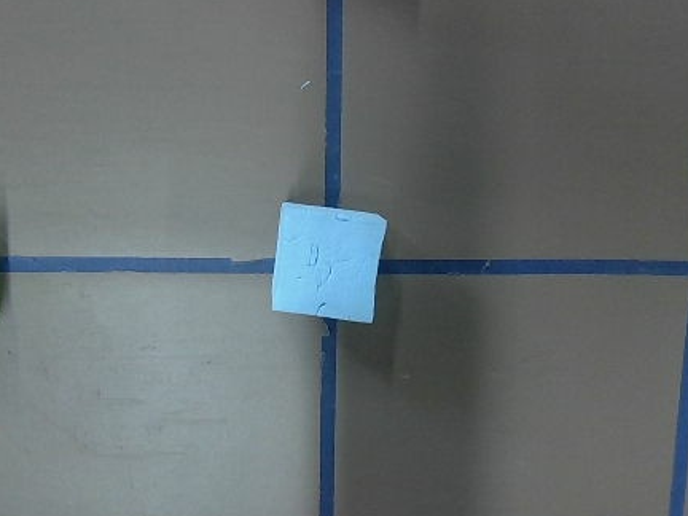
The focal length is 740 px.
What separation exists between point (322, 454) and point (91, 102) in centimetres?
22.9

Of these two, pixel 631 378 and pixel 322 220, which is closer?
pixel 322 220

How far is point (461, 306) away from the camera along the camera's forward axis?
410 mm

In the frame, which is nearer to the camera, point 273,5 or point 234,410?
point 273,5

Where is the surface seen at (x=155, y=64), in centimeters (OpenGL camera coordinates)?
(-9.8, 10.0, -37.9)

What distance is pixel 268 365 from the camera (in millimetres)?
408

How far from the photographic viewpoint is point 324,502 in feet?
1.37

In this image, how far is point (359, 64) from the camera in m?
0.39

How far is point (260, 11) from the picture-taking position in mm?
379

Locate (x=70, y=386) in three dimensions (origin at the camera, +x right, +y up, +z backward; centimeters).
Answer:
(-15.1, -7.1, -40.1)

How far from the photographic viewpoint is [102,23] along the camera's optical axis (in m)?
0.38

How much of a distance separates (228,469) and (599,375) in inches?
8.42

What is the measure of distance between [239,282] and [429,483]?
15.7 cm

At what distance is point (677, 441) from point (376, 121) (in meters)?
0.25

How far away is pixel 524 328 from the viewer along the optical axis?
412mm

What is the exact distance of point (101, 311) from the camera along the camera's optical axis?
397 millimetres

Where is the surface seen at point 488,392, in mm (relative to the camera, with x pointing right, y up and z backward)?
(80, -75, -415)

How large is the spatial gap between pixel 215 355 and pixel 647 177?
9.94 inches

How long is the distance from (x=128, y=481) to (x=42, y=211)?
0.519ft

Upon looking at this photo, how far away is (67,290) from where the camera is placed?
395mm

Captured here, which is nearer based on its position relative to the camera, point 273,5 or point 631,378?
point 273,5
